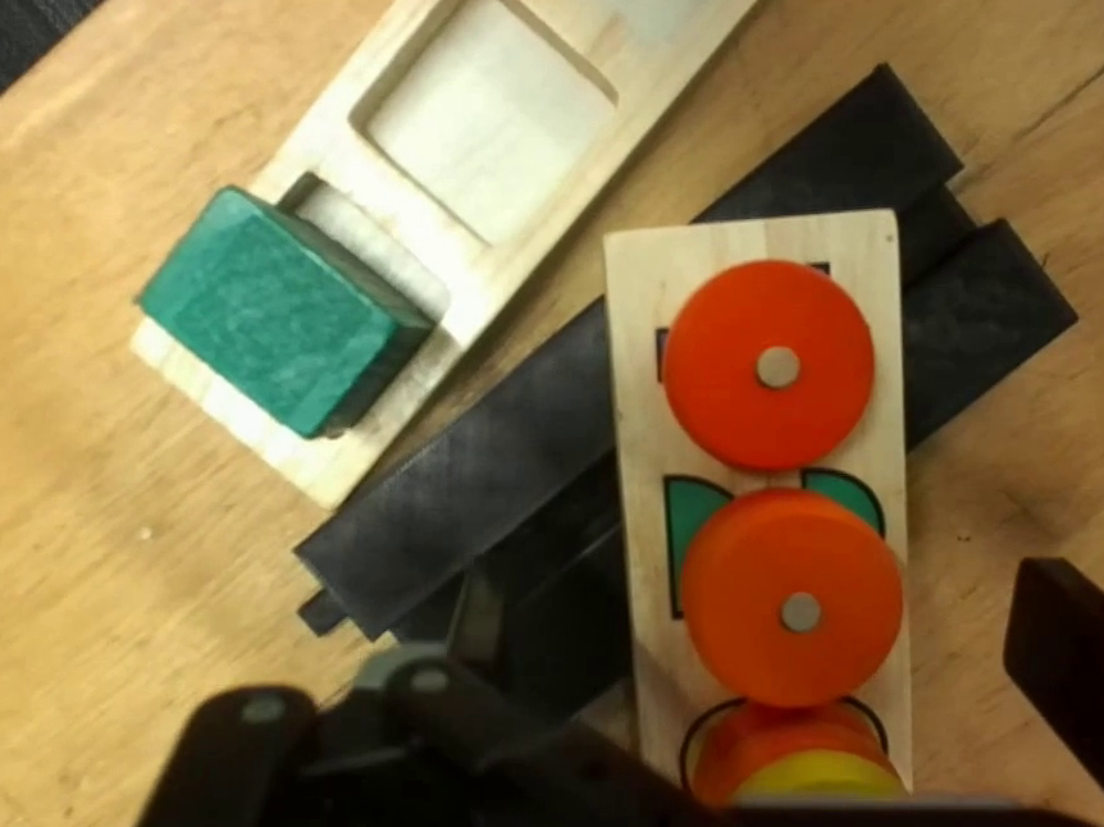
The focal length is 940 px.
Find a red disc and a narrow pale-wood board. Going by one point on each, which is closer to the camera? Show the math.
Red disc: at (771, 362), depth ≈ 16.1 cm
Narrow pale-wood board: at (492, 104), depth ≈ 19.6 cm
Compare the depths: 16.1 < 19.6
Answer: red disc
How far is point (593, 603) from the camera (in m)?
0.19
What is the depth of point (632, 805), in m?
0.09
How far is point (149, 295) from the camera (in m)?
0.16
